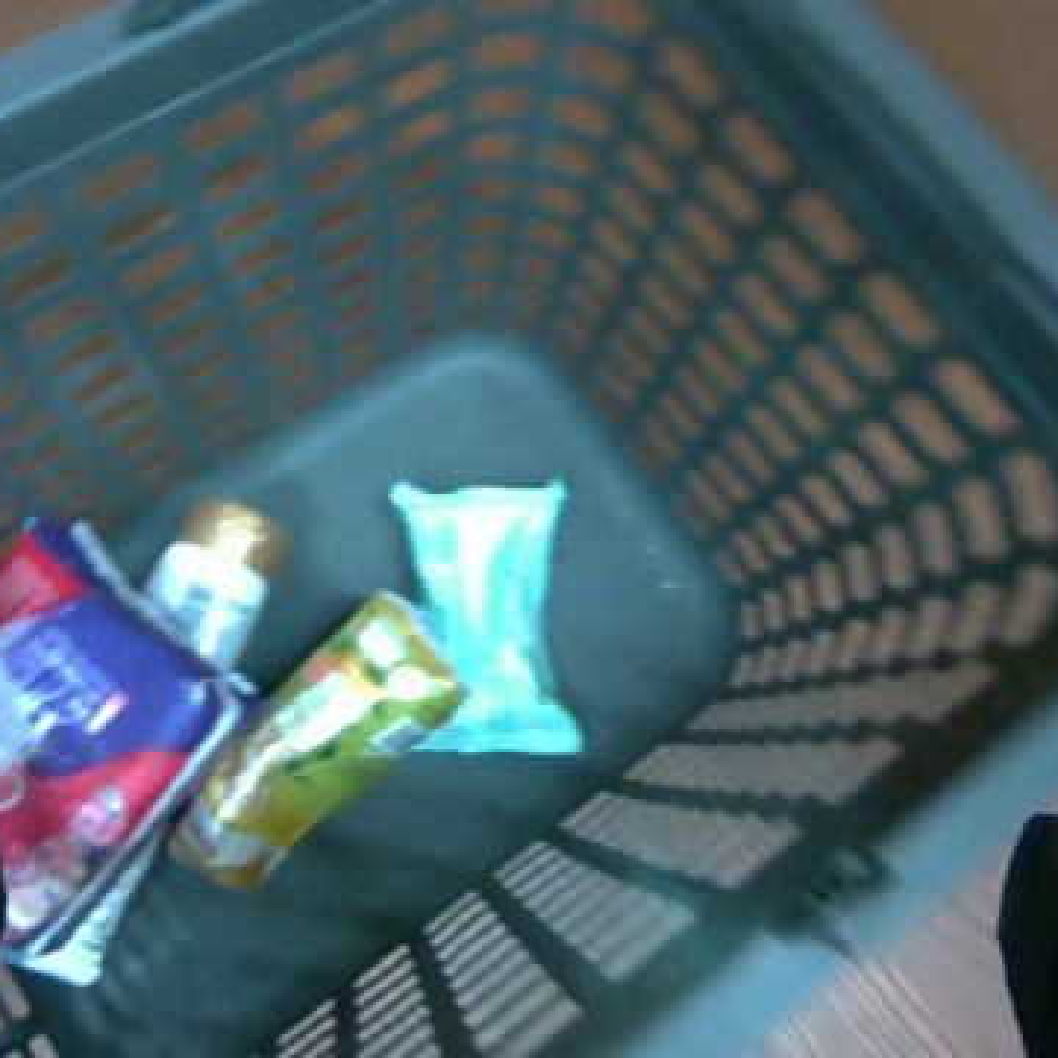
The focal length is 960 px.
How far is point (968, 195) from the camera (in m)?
0.256
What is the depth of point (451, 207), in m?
0.397
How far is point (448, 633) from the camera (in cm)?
43.6
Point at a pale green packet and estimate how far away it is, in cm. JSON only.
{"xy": [477, 527], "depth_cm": 44.8}
